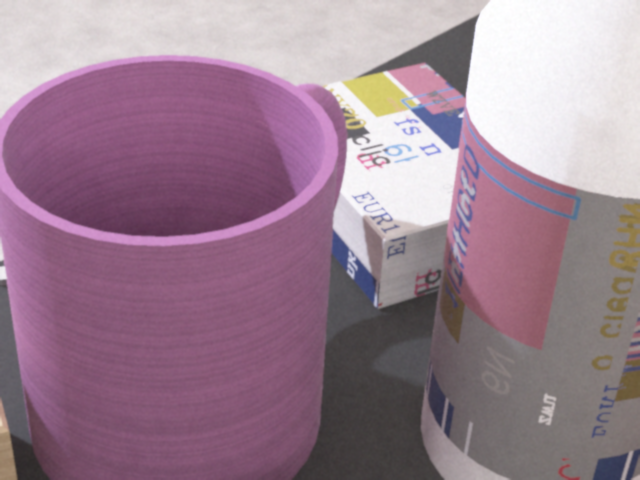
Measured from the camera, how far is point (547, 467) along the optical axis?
29.5 cm

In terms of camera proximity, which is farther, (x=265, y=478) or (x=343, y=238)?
(x=343, y=238)

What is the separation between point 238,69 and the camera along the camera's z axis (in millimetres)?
307

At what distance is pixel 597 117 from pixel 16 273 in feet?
0.44

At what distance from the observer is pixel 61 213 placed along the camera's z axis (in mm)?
319

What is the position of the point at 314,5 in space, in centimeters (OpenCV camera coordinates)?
(-0.9, -38.0, 192.0)

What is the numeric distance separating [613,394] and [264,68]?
1.51 m

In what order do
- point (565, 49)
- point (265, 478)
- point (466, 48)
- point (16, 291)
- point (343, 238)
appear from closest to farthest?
1. point (565, 49)
2. point (16, 291)
3. point (265, 478)
4. point (343, 238)
5. point (466, 48)

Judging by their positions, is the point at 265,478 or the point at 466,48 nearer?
the point at 265,478

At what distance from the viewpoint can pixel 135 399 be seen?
0.28 metres

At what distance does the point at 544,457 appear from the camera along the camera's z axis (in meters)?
0.29

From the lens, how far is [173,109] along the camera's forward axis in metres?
0.32

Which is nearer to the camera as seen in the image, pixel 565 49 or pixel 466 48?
pixel 565 49

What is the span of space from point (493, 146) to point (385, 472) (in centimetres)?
10.7

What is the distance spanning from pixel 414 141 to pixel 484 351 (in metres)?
0.13

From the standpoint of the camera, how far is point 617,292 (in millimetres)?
259

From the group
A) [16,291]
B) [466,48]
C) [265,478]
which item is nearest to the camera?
[16,291]

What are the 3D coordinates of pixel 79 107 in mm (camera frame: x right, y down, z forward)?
(-62, -34, 306)

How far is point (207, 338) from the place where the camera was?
10.48 inches

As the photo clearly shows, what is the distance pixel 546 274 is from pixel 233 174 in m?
0.10

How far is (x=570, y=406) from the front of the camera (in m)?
0.28

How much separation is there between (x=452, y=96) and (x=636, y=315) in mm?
176

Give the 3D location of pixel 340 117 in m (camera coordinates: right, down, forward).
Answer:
(0.006, -0.035, 0.339)
